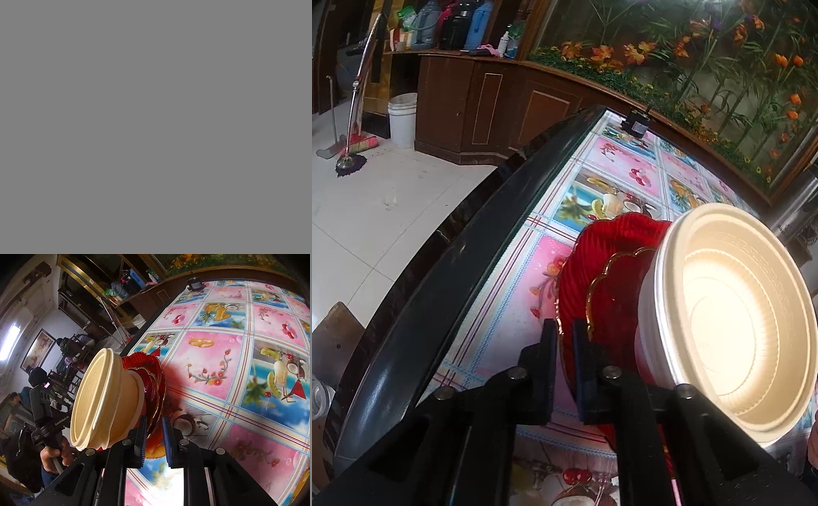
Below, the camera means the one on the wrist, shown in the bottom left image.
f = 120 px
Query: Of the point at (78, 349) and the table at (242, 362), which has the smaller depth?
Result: The table at (242, 362) sits closer.
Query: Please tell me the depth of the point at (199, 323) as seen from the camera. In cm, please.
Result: I'd estimate 22.9 cm.
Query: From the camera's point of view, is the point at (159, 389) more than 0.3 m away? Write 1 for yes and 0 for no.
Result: 0
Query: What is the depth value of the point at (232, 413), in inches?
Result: The camera is 4.8 in from the point at (232, 413).
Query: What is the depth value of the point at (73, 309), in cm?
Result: 292.0 cm or so.
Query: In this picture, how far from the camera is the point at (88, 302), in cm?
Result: The camera is 257.9 cm from the point at (88, 302).
